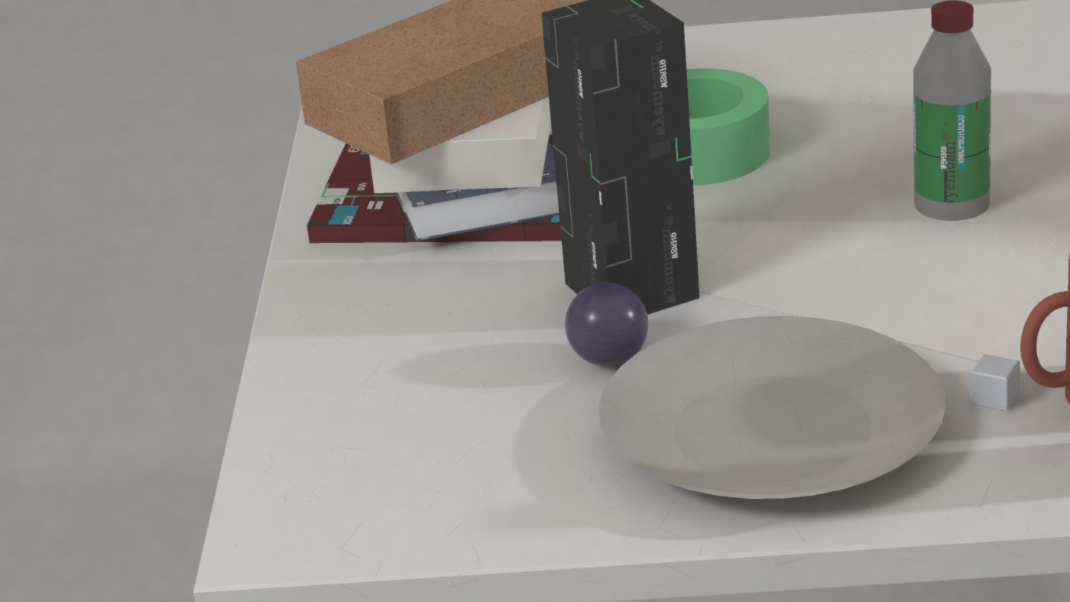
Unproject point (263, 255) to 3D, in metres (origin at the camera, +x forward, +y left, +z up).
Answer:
(3.592, 0.411, 0.069)

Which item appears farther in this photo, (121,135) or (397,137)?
(121,135)

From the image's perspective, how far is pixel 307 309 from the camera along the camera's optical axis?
1.72m

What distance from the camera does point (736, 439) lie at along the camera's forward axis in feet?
4.97

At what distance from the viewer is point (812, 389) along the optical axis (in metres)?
1.56

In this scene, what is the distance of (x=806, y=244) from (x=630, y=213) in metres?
0.18

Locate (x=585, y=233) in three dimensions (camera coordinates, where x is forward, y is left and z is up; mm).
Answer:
(1657, -35, 47)

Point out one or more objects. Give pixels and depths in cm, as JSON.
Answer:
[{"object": "bottle", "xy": [951, 118], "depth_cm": 171.5}, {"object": "ball", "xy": [606, 324], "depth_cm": 157.9}]

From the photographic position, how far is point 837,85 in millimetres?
1981

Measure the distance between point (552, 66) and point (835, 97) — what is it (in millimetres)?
411

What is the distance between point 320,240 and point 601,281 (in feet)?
0.86

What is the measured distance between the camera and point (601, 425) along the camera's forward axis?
4.941 feet

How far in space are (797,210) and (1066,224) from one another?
0.20 meters

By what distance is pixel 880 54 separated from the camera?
203.0 cm

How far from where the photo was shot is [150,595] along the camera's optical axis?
2845mm

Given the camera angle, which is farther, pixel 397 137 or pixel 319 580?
pixel 397 137

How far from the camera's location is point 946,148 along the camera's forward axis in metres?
1.73

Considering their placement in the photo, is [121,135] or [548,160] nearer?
[548,160]
